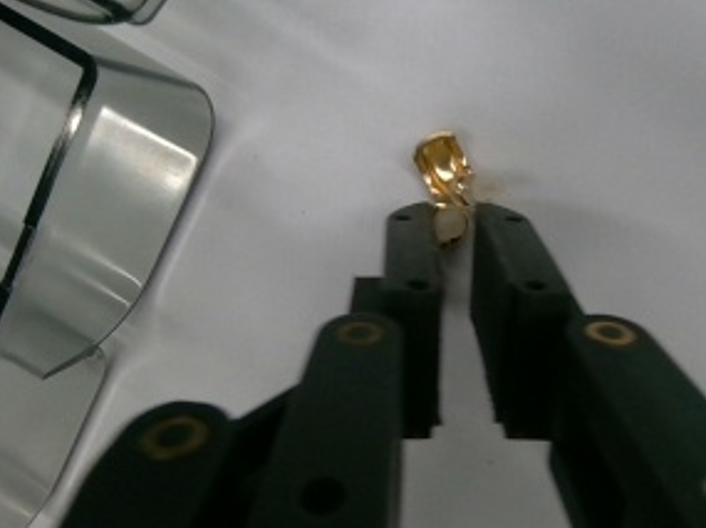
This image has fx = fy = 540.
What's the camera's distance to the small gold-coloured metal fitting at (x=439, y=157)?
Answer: Roughly 4.2 inches.
